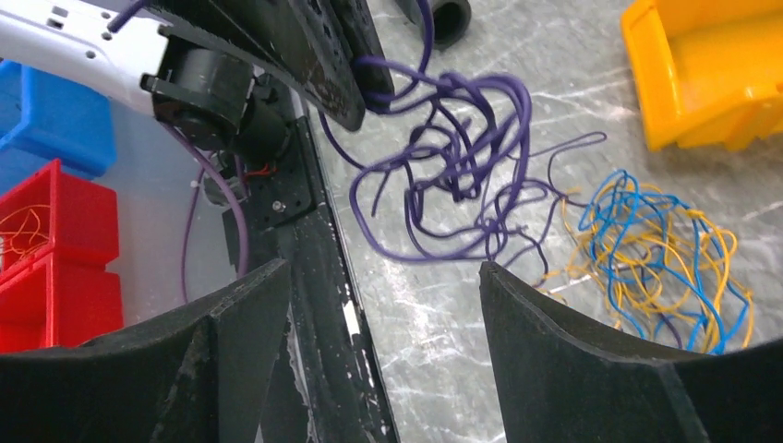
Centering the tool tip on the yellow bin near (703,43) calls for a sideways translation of ten inches right.
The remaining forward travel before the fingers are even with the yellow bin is nine inches.
